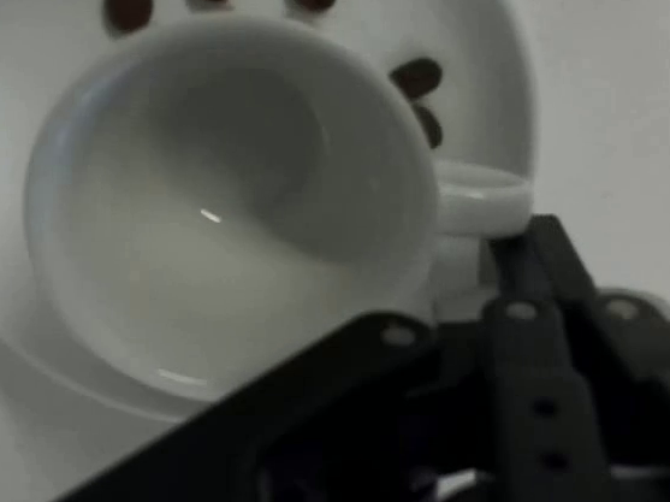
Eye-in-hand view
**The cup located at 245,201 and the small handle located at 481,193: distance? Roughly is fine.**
Somewhere around 5 cm.

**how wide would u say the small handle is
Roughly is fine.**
Somewhere near 2 cm.

